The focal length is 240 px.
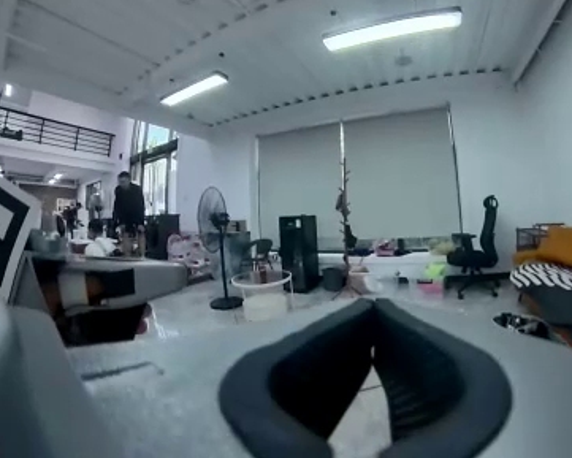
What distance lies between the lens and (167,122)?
13.777 feet

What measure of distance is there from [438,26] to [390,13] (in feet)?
1.939

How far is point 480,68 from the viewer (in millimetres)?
2059

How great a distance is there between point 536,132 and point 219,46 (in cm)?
391.1

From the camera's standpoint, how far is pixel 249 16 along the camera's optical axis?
1.868m

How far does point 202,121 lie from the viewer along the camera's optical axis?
4613 mm

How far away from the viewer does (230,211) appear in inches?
188.87

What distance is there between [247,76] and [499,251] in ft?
13.608

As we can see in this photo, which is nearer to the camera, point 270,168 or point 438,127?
point 438,127

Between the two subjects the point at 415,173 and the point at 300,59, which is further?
the point at 415,173

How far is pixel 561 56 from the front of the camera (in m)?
0.869

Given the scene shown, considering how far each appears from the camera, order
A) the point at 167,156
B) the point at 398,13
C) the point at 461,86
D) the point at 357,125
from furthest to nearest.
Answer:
1. the point at 167,156
2. the point at 357,125
3. the point at 461,86
4. the point at 398,13

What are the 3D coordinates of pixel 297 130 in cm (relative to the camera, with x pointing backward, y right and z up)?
(-405.2, 12.8, 169.5)

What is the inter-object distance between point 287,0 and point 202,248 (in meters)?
3.970

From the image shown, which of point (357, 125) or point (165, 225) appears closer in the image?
point (357, 125)

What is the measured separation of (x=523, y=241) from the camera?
6.564 ft

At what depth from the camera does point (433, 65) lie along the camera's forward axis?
2.264 m

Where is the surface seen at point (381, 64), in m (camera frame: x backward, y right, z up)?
(-2.441, 1.080, 2.096)

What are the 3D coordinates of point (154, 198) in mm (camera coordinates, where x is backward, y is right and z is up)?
(-6712, -3622, 715)

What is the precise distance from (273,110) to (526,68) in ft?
13.489

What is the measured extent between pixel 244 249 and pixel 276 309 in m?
1.899

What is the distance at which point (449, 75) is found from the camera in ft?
7.864

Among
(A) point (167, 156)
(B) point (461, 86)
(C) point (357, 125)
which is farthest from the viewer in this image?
(A) point (167, 156)
